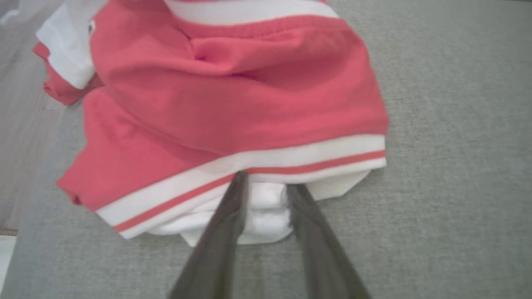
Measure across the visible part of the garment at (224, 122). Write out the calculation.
Physical size: about 14.2 cm
Opposite edges: (84, 122), (387, 122)
Size in pixels = 387 - 84 = 303 px
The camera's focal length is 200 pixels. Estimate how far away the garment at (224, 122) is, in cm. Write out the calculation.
Distance = focal length * physical size / size in pixels = 200 * 14.2 / 303 = 9.4 cm
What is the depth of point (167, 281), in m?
0.09
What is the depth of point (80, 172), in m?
0.09
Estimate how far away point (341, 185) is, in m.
0.10
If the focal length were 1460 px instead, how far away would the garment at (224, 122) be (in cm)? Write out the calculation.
Distance = focal length * physical size / size in pixels = 1460 * 14.2 / 303 = 68.4 cm
